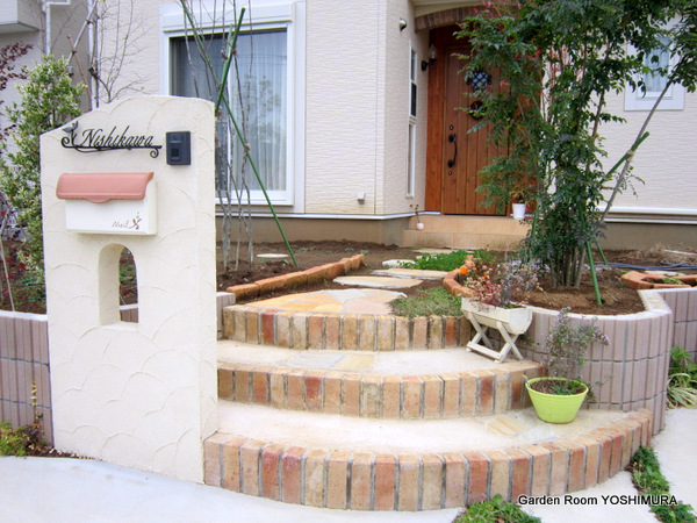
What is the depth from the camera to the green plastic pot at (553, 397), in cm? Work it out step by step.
Edge pixels: (525, 389), (588, 389)
Real size parallel to the image plane ≈ 31.5 cm
Size in the image = 588 - 525 = 63 px
Focal length ≈ 560 px
Depth = focal length · real size / size in the image = 560 · 31.5 / 63 = 280.0 cm
